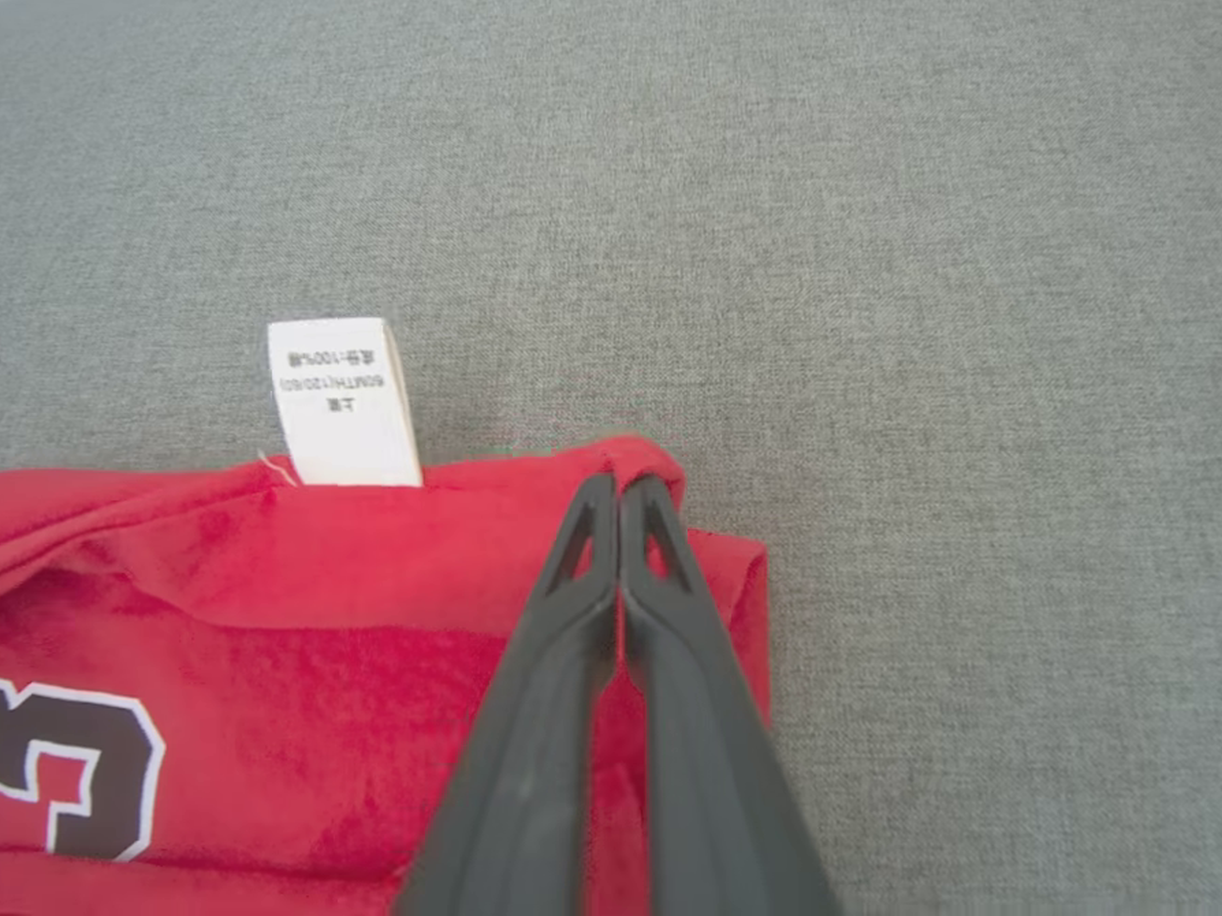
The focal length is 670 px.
Determine the vector, in centimeters, from the camera's origin to the white care label, with components along x right, y down, z forward.
[-5.4, -1.2, 11.8]

